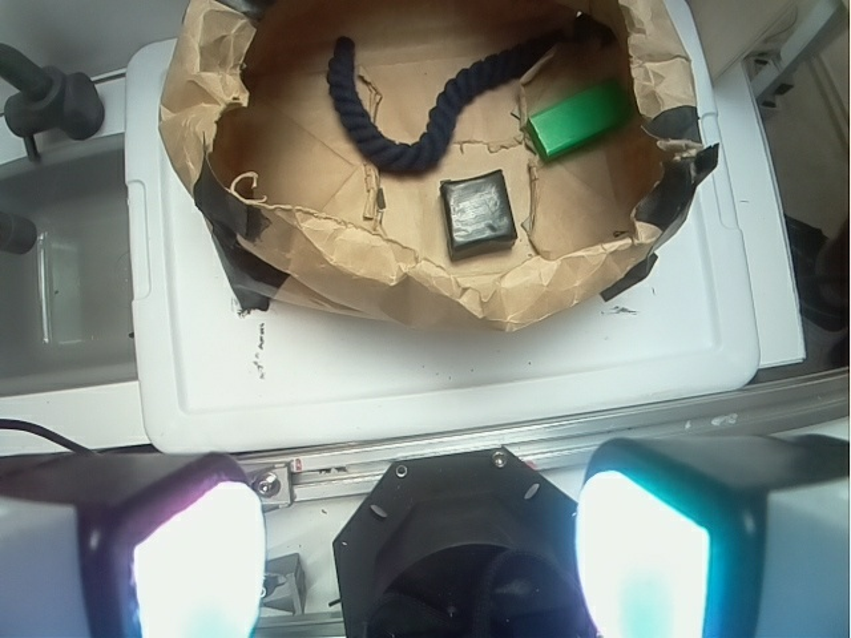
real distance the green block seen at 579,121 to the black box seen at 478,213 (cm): 8.9
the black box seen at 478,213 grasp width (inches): 1.6
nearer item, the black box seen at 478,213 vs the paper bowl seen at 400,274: paper bowl
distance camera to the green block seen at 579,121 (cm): 27.1
